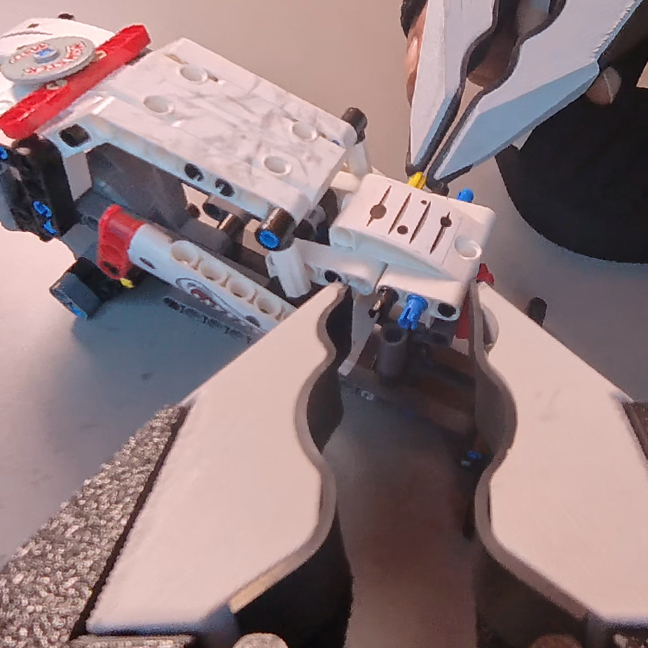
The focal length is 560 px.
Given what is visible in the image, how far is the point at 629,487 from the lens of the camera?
7.2cm

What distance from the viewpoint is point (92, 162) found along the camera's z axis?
16.9 cm

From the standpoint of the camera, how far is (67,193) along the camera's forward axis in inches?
6.57

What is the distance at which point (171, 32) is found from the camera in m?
0.330

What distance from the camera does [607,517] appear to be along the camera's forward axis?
6.9 cm

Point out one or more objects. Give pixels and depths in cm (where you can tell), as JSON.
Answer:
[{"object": "yellow pin", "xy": [415, 178]}, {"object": "white striped panel", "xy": [415, 222], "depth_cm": 15.3}]

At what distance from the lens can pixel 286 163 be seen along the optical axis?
0.152 metres

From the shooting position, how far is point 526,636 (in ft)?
0.222
